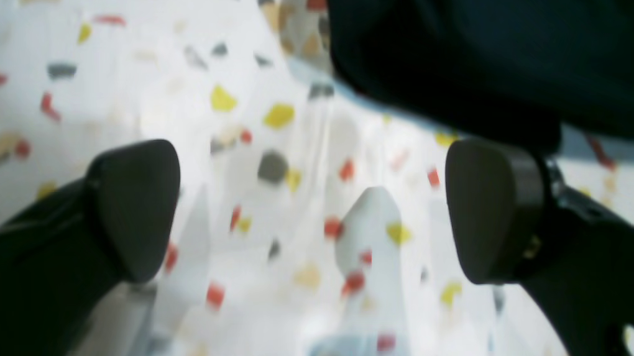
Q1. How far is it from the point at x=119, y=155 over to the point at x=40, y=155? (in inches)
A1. Estimated: 3.6 in.

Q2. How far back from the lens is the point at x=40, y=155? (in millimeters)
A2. Estimated at 132 mm.

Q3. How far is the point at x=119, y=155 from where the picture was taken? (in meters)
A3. It's 0.071 m away.

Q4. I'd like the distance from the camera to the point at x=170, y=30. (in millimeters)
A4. Estimated at 149 mm.

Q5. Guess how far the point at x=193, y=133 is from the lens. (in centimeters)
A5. Around 14.3 cm.

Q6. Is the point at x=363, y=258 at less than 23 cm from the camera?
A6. Yes

